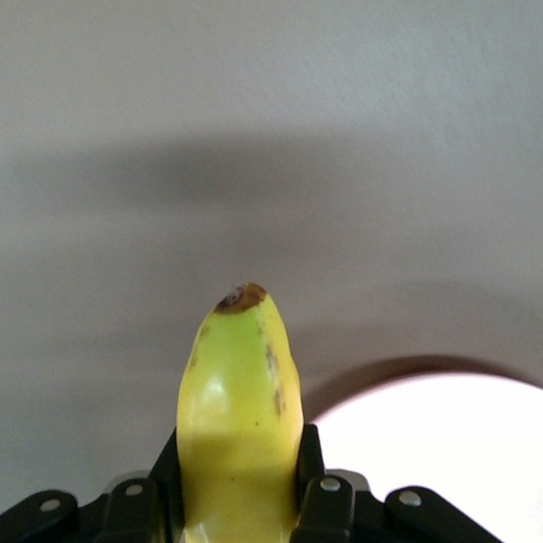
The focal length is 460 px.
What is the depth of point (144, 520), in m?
0.101
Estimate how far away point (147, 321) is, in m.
0.250
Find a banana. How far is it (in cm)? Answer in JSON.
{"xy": [239, 416], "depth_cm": 12.0}
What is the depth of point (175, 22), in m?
0.202
